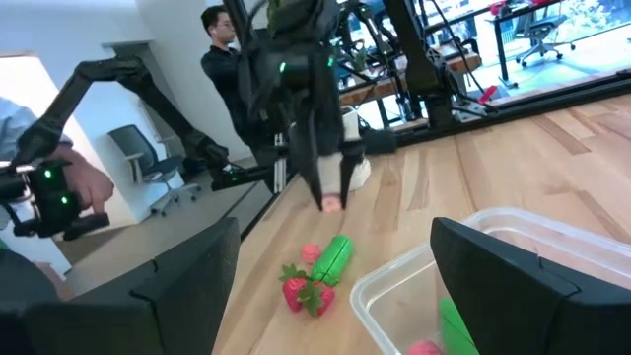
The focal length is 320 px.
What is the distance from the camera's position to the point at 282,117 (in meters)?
0.765

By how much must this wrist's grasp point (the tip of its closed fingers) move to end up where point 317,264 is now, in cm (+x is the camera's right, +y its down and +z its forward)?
(-0.6, 8.7, 27.7)

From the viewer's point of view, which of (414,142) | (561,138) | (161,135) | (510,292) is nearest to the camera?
(510,292)

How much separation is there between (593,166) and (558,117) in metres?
0.214

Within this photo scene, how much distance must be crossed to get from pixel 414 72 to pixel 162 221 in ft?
11.404

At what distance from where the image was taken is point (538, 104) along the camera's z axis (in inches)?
24.47

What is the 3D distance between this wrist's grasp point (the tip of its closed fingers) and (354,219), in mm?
398

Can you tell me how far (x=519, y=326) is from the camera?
0.232ft

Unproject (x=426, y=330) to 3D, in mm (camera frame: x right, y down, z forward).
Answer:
(97, 133, 277)

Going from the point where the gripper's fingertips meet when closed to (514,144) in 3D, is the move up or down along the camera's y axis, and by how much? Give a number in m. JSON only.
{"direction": "up", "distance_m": 0.074}

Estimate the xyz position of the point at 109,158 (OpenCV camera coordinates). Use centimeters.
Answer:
(-224.9, -20.9, 350.2)

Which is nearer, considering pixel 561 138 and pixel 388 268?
pixel 388 268

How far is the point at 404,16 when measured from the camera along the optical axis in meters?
0.581

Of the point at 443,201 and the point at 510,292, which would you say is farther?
the point at 443,201

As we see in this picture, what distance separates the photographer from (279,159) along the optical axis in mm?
774

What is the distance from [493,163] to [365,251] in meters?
0.267

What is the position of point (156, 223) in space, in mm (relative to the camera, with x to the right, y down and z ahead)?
(-1729, 504, 3493)

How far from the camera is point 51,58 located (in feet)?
10.346

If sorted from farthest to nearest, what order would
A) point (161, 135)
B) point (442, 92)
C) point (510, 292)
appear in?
1. point (161, 135)
2. point (442, 92)
3. point (510, 292)

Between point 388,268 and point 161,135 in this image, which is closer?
point 388,268

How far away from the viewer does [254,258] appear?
496mm

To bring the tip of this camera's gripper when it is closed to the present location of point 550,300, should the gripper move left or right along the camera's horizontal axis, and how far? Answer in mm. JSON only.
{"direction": "right", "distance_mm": 36}

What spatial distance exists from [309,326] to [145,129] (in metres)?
4.237

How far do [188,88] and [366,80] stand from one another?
3.051 meters

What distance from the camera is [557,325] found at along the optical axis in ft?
0.201

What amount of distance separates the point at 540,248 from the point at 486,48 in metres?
3.939

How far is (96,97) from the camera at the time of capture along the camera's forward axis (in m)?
3.463
